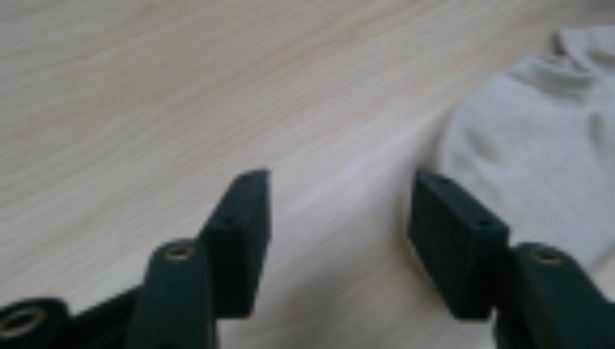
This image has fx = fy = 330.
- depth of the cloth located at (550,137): 162 millimetres
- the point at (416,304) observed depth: 127 millimetres
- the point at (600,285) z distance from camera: 129 millimetres
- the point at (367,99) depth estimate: 185 millimetres
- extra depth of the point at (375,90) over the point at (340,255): 51 millimetres
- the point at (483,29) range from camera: 218 millimetres
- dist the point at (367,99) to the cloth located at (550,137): 93 millimetres
